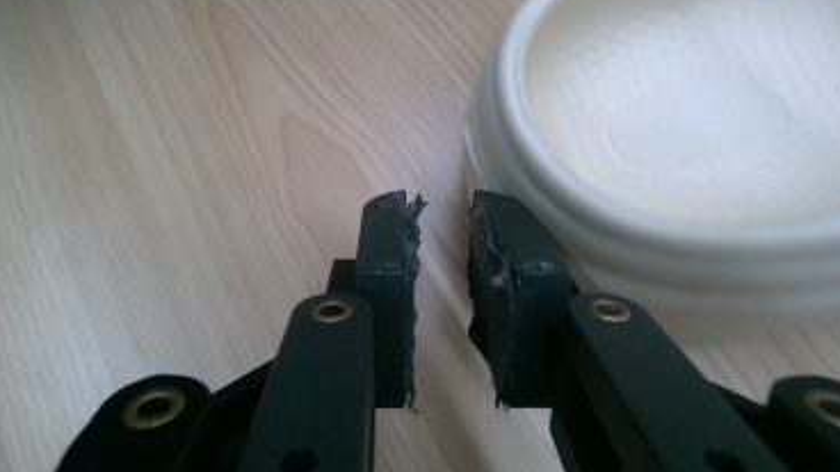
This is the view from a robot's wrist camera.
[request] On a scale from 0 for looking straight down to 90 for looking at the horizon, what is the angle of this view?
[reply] Around 21 deg.
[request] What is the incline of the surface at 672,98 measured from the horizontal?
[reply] Around 2 deg.
